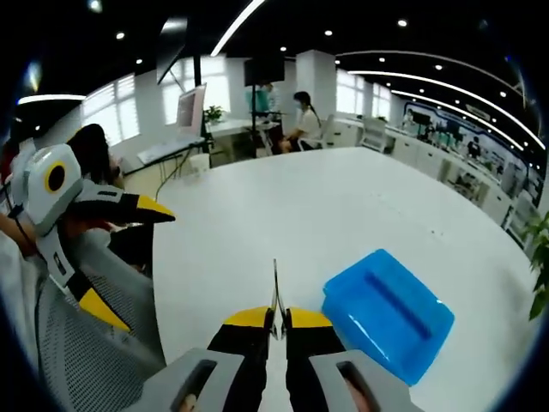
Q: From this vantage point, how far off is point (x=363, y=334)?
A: around 146mm
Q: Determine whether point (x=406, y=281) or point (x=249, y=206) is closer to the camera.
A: point (x=406, y=281)
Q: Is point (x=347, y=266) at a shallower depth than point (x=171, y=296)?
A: no
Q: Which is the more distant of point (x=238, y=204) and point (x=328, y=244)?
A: point (x=238, y=204)
